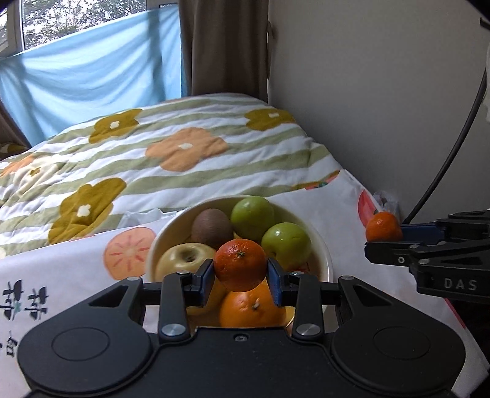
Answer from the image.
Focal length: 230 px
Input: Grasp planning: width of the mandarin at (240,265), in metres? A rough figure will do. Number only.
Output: 0.03
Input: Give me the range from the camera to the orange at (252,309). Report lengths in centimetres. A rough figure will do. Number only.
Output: 18
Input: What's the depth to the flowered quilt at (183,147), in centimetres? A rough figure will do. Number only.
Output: 78
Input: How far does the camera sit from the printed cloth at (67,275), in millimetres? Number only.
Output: 241
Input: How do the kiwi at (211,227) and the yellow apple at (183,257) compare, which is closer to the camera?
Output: yellow apple
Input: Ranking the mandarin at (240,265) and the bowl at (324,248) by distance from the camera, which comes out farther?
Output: bowl
